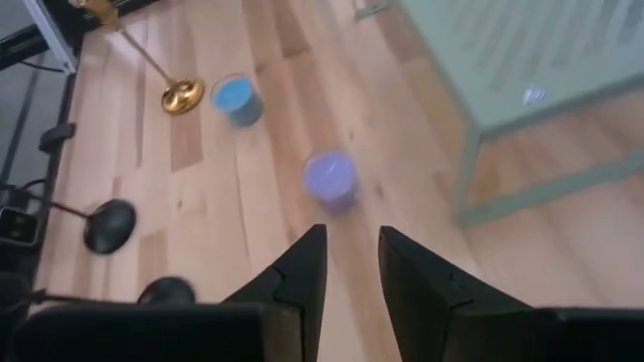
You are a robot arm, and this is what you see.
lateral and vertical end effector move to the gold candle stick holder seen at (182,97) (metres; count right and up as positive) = -0.206, +0.010
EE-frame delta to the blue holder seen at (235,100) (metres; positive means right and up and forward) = -0.114, +0.013, +0.296
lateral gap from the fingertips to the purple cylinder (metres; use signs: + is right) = -0.006
